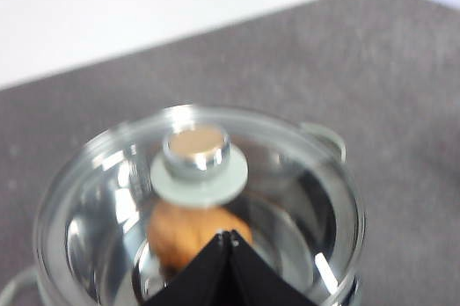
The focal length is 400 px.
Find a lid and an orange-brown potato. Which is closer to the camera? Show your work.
Lid: at (199, 207), depth ≈ 27.1 cm
Orange-brown potato: at (190, 231), depth ≈ 33.2 cm
Comparison: 27.1 < 33.2
Closer: lid
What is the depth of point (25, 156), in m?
0.568
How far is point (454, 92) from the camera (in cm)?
64.9
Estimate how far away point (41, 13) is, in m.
0.664
